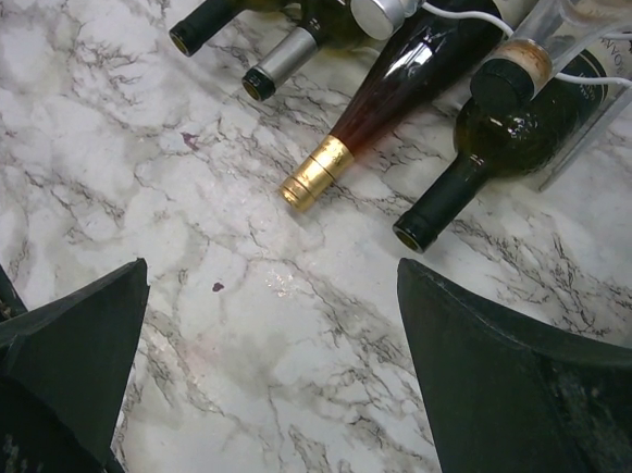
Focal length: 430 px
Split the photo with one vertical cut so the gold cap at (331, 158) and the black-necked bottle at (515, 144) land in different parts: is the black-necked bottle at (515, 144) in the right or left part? Right.
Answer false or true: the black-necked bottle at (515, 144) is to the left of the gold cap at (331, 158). False.
